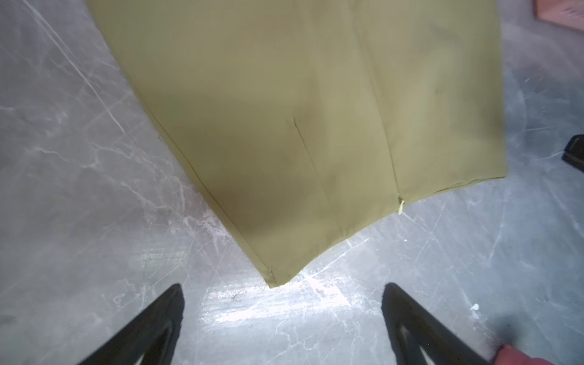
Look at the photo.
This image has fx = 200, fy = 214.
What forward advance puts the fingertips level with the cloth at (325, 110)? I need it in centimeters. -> Around 14.1cm forward.
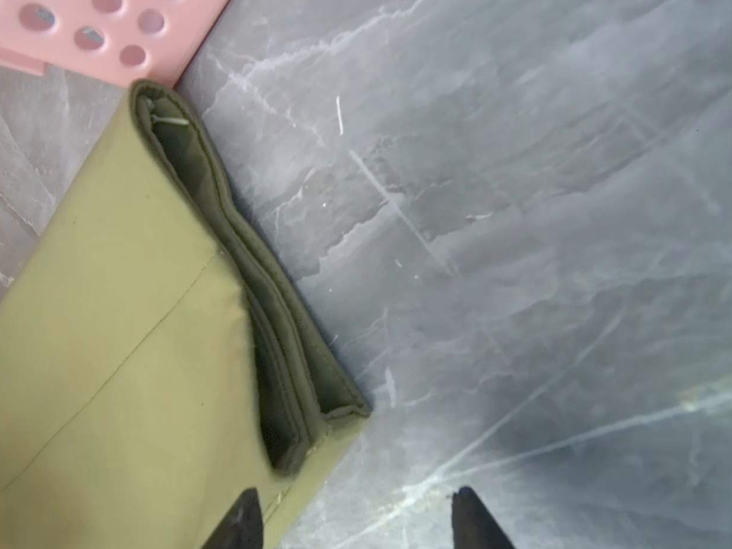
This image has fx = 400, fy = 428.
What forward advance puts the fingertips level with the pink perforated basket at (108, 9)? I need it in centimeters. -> Around 9.4cm forward.
